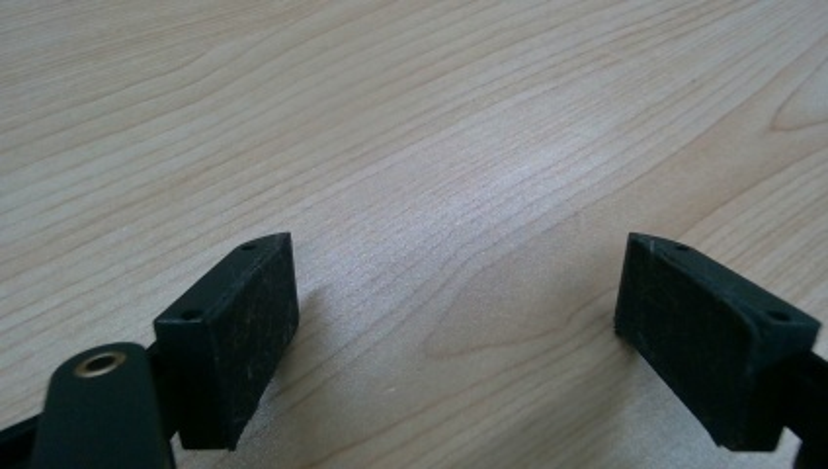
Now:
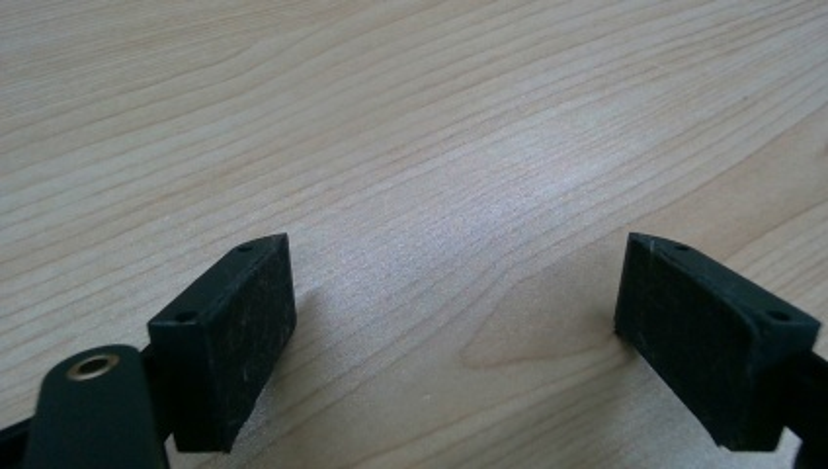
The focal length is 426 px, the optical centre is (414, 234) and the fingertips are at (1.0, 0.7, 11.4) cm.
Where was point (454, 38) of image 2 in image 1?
[409, 35]
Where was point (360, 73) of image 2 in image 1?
[317, 74]
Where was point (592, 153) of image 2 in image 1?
[548, 141]
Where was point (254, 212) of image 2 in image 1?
[214, 217]
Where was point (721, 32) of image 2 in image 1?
[669, 18]
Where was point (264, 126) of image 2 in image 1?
[222, 131]
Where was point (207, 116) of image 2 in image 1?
[164, 124]
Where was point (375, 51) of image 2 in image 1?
[332, 52]
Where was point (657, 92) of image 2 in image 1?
[609, 79]
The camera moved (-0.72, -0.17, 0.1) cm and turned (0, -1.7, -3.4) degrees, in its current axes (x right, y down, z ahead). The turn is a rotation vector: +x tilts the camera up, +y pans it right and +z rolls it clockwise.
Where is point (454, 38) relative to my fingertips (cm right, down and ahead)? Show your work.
In image 1: (409, 35)
Lens distortion: small
Without the rotation = (409, 35) rotated by (0, 1.7, 3.4) degrees = (433, 35)
Disparity in x = 433 - 454 = -21 px
Pixels from centre = 433 - 414 = 19 px
Depth = (focal length * move right - pixels from centre * move ahead) / disparity = (426 * (-0.72) - 19 * 0.1) / (-21) = (-306.72 - 1.9) / (-21) = -308.62 / (-21) = 14.7 cm
Right of the camera = (x - centre x) * depth / focal length = (454 - 414) * 14.7 / 426 = 1.4 cm
Down from the camera = (y - centre y) * depth / focal length = (38 - 234) * 14.7 / 426 = -6.8 cm
Offset = (right, down, depth) - fingertips = (1.4, -6.8, 14.7) - (1.0, 0.7, 11.4) = (0.4, -7.5, 3.3) cm
Between the fingers? no
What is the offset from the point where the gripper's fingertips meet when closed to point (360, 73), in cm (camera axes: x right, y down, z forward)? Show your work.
In image 1: (317, 74)
Lens distortion: small
Without the rotation = (317, 74) rotated by (0, 1.7, 3.4) degrees = (340, 70)
Disparity in x = 340 - 360 = -20 px
Pixels from centre = 340 - 414 = -74 px
Depth = (focal length * move right - pixels from centre * move ahead) / disparity = (426 * (-0.72) - (-74) * 0.1) / (-20) = (-306.72 - (-7.4)) / (-20) = -299.32 / (-20) = 15.0 cm
Right of the camera = (x - centre x) * depth / focal length = (360 - 414) * 15.0 / 426 = -1.9 cm
Down from the camera = (y - centre y) * depth / focal length = (73 - 234) * 15.0 / 426 = -5.7 cm
Offset = (right, down, depth) - fingertips = (-1.9, -5.7, 15.0) - (1.0, 0.7, 11.4) = (-2.9, -6.4, 3.6) cm
Between the fingers? no
